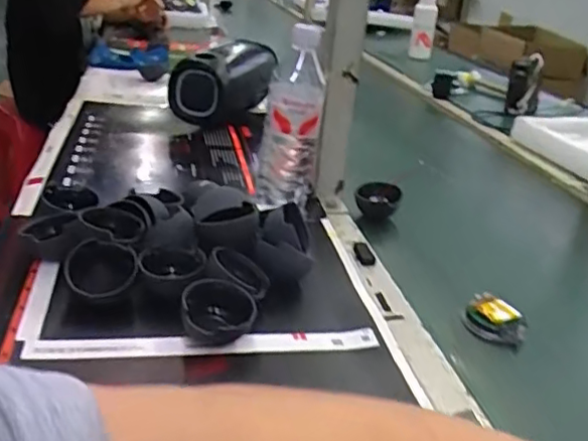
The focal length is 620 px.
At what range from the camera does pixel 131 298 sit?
0.540m

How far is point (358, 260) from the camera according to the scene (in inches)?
27.26

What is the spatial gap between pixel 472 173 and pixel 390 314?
1.140m

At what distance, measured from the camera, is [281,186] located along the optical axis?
756mm

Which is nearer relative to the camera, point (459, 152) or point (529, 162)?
point (529, 162)

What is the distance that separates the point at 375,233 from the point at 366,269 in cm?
14.6

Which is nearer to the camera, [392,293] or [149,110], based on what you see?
[392,293]

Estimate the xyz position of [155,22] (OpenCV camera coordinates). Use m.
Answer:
(-0.435, -0.622, 1.960)

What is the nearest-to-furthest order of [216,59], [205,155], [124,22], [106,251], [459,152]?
1. [106,251]
2. [205,155]
3. [216,59]
4. [459,152]
5. [124,22]

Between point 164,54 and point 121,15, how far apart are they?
0.317m

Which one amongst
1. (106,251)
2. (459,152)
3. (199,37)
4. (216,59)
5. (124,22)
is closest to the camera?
(106,251)

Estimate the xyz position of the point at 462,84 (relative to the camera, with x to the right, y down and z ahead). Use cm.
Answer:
(43.7, -35.4, 161.7)

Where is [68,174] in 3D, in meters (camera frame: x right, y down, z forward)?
(-0.293, -0.060, 0.813)

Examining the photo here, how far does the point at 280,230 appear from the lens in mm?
598

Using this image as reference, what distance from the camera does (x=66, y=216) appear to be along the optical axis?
62.9 centimetres

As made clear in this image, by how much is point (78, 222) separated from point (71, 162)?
28.5cm

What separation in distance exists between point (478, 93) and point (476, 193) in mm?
316

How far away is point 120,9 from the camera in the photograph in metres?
1.816

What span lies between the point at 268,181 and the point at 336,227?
101 millimetres

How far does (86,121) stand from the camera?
1.030 m

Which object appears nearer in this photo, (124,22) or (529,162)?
(529,162)

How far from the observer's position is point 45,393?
0.683 ft

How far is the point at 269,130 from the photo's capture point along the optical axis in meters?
0.732
